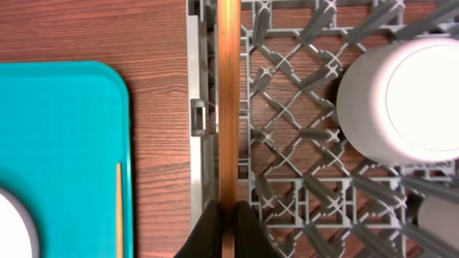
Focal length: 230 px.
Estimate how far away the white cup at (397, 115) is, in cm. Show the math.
True size ≈ 10.4 cm
Endpoints: (397, 42), (397, 165)
Apparent size = 165 − 42 = 123 px
Depth = focal length × true size / apparent size = 230 × 10.4 / 123 = 19.4 cm
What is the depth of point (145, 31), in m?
0.287
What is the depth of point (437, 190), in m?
0.205
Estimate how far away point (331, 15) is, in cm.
19.2
